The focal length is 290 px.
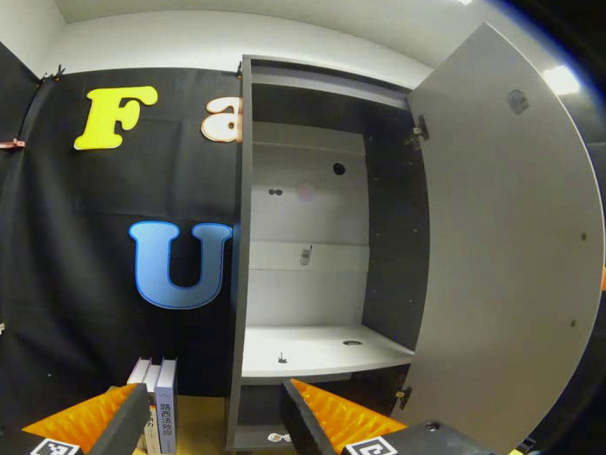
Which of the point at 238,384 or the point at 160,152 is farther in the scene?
the point at 160,152

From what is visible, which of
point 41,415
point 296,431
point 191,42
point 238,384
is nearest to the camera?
point 296,431

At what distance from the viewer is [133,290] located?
2.341 feet

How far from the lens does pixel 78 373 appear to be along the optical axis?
1.971 feet

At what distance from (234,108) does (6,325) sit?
1.16 m

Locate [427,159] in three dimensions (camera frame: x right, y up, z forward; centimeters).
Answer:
(26.5, 15.9, 52.9)

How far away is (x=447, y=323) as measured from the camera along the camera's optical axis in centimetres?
43.0

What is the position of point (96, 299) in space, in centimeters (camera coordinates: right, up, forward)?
(-61.4, -24.4, 66.4)

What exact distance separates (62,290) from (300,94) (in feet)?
2.96

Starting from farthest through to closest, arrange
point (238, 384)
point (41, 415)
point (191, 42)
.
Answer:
point (191, 42), point (41, 415), point (238, 384)

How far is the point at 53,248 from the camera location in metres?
0.60

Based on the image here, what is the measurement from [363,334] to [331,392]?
0.19 meters

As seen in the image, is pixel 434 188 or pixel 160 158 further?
pixel 160 158

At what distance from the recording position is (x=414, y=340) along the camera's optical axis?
517 millimetres

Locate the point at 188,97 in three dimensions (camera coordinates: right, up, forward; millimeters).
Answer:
(-368, 546, 863)

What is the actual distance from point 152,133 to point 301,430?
3.142 ft

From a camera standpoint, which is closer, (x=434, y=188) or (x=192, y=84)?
(x=434, y=188)

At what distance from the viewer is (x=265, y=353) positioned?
0.50 m

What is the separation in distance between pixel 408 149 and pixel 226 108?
2.137ft

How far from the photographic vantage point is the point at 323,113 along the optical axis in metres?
0.65

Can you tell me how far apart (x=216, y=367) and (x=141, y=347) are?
0.26 m

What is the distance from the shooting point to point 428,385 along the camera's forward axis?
416 millimetres

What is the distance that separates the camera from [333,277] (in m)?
0.76
